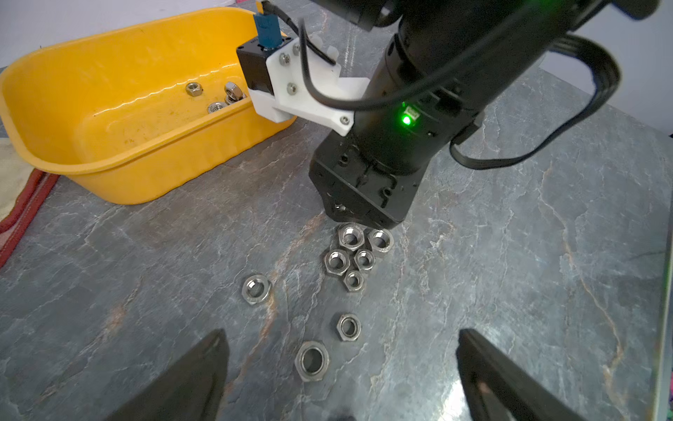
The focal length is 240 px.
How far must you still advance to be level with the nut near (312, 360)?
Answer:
1.9 in
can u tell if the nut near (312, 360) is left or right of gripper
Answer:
left
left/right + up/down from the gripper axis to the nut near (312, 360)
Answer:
0.8 in to the left; 3.5 in down
